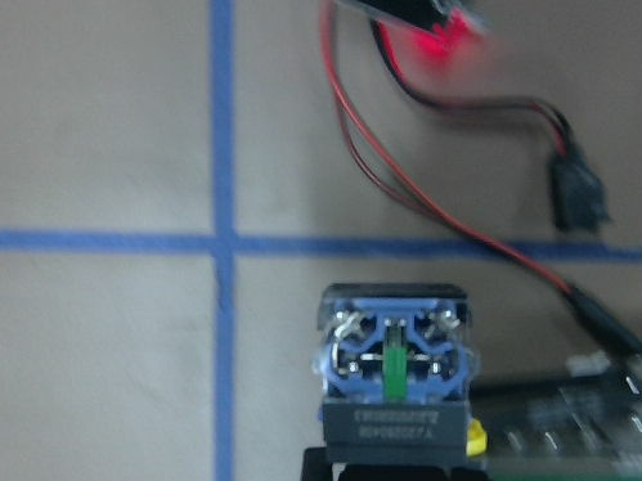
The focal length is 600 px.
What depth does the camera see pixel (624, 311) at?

28 centimetres

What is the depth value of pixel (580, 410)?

24 centimetres

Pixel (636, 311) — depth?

28 centimetres

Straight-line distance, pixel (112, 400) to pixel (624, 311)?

25 centimetres

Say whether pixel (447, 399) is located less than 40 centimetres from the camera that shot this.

Yes

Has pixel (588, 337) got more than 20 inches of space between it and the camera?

No

